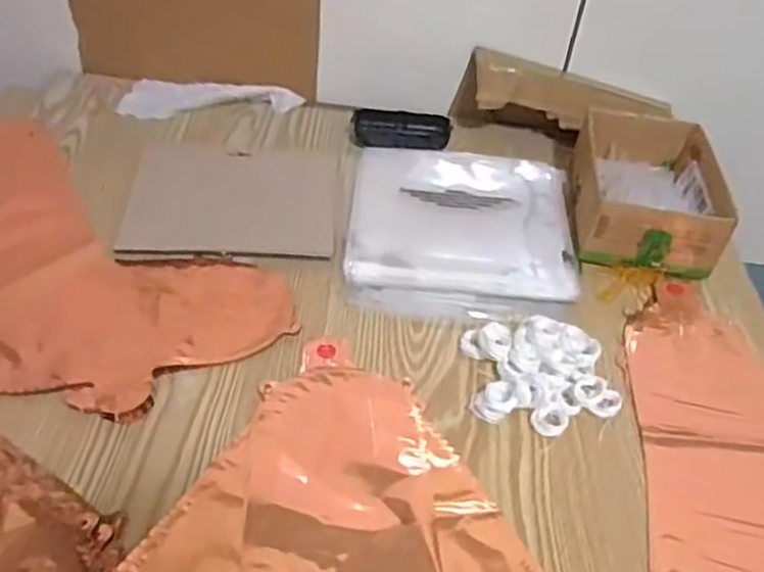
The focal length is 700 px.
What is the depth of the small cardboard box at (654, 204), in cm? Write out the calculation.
Opposite edges: (654, 116), (654, 268)
Real size ≈ 15.1 cm
Size in pixels = 268 - 116 = 152 px
Distance from the camera = focal length * real size / size in pixels = 700 * 15.1 / 152 = 69.5 cm
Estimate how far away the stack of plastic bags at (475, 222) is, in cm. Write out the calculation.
Opposite edges: (342, 267), (579, 267)
Real size ≈ 23.2 cm
Size in pixels = 579 - 342 = 237 px
Distance from the camera = focal length * real size / size in pixels = 700 * 23.2 / 237 = 68.5 cm
